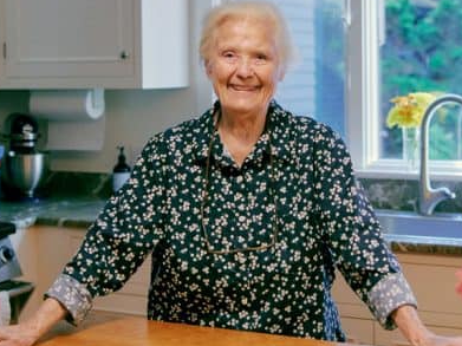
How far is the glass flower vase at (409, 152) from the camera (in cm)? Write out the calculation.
Edges: (410, 127), (409, 171)
Physical size ≈ 16.2 cm
Size in pixels = √((410 − 409)² + (171 − 127)²) = 44 px
Focal length ≈ 1040 px
Distance from the camera = focal length × physical size / size in pixels = 1040 × 16.2 / 44 = 382.9 cm
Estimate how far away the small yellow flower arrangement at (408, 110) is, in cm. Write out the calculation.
Edges: (390, 100), (434, 100)
Physical size ≈ 15.8 cm
Size in pixels = 434 − 390 = 44 px
Distance from the camera = focal length × physical size / size in pixels = 1040 × 15.8 / 44 = 373.5 cm
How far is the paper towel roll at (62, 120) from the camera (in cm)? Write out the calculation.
Edges: (29, 109), (105, 109)
Physical size ≈ 31.2 cm
Size in pixels = 105 − 29 = 76 px
Distance from the camera = focal length × physical size / size in pixels = 1040 × 31.2 / 76 = 426.9 cm
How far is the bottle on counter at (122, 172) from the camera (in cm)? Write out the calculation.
Edges: (123, 146), (114, 192)
Physical size ≈ 18.4 cm
Size in pixels = √((123 − 114)² + (192 − 146)²) = 47 px
Distance from the camera = focal length × physical size / size in pixels = 1040 × 18.4 / 47 = 407.1 cm
